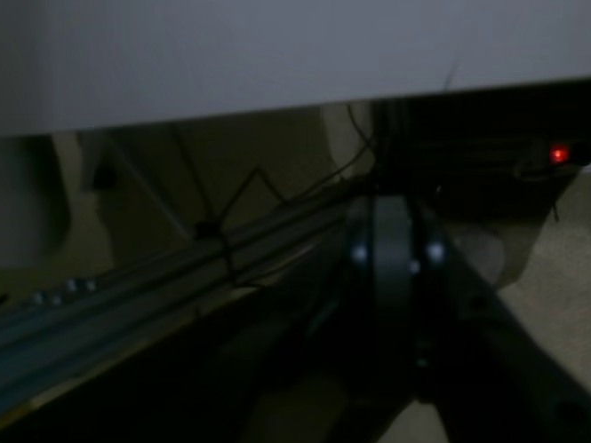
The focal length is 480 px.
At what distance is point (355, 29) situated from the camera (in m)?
0.154

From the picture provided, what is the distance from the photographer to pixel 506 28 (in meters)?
0.124

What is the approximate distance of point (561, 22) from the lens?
0.376 feet

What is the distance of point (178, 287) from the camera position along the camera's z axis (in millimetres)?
510

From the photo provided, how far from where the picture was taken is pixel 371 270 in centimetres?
9.8

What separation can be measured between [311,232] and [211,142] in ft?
1.947

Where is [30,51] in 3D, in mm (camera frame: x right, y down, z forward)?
(-128, -83, 273)

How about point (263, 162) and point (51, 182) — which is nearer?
point (51, 182)

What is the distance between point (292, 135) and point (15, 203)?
490mm

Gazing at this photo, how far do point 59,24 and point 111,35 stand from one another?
0.037 meters

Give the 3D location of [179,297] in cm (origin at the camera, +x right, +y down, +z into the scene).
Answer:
(-11.2, 7.8, 50.9)

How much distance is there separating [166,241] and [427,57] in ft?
4.232

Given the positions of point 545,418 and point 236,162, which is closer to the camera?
point 545,418

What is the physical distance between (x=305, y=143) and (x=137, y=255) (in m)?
0.717

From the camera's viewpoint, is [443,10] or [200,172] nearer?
[443,10]

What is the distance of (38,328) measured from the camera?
1.379ft

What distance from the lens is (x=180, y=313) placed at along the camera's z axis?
1.665 feet

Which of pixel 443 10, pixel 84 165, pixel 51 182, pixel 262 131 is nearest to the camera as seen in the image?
pixel 443 10

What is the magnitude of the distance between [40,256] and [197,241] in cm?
36.7

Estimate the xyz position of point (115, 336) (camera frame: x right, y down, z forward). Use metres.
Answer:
(-0.154, 0.103, 0.455)

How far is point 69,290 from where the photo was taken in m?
0.447

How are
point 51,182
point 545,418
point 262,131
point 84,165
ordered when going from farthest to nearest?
point 84,165
point 262,131
point 51,182
point 545,418

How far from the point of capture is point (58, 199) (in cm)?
78.6
